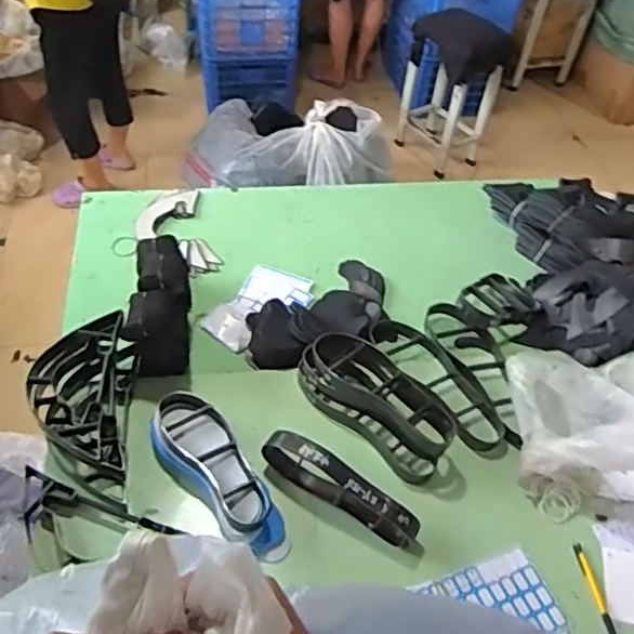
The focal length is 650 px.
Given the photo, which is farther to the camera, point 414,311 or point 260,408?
point 414,311

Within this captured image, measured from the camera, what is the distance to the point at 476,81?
266.4 centimetres

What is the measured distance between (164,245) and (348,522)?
0.56m

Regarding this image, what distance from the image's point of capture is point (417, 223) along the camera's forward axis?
1.44 meters

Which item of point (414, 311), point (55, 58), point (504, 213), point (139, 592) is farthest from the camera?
point (55, 58)

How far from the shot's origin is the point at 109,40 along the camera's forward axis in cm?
209.1

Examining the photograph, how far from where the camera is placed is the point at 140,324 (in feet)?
3.19

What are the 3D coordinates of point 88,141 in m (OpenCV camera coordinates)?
(-0.805, -0.619, 2.251)

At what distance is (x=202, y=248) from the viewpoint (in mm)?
1299

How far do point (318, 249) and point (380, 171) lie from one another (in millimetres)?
1206

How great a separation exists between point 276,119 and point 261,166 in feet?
1.21

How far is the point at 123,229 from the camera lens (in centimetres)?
131.6

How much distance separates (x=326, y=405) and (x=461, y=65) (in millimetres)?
1769

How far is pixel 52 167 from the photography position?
8.019ft

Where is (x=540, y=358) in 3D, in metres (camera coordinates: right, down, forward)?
(0.381, 0.071, 1.120)

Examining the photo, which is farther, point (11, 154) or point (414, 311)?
point (11, 154)

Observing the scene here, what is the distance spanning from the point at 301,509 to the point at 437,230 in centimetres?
72.8

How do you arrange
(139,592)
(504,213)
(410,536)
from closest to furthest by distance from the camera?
(139,592) → (410,536) → (504,213)

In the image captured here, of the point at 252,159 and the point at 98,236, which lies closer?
the point at 98,236

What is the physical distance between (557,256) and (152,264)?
78.0 centimetres

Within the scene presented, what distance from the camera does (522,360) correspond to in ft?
3.70

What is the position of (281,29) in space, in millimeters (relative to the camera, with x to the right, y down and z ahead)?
(-146, -1192, 2663)

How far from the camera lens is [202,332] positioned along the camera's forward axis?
45.57 inches
